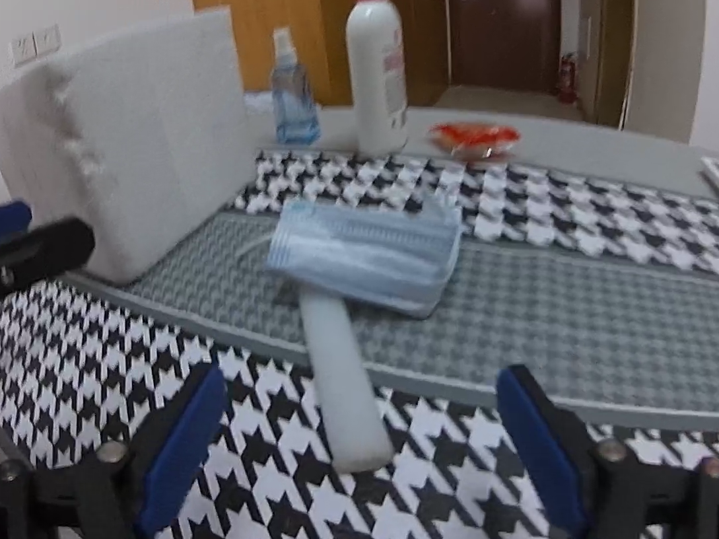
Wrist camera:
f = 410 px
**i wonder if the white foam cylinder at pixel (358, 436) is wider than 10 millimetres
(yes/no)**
yes

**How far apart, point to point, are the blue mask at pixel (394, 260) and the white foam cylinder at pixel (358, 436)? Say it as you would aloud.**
eighty-six millimetres

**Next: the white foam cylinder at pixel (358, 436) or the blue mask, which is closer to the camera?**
the white foam cylinder

